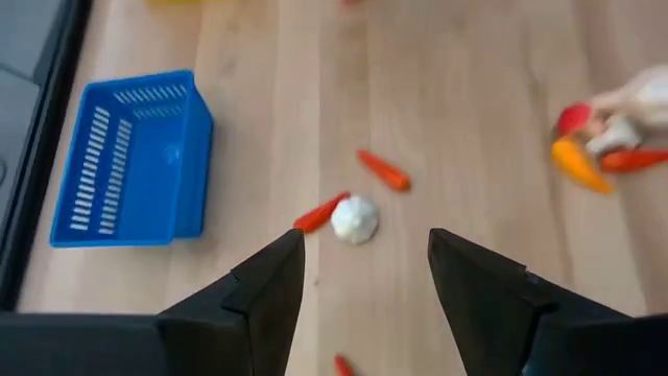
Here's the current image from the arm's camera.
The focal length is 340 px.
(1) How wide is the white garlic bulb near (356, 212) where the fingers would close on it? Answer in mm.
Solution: 35
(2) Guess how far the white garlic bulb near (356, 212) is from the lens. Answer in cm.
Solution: 26.1
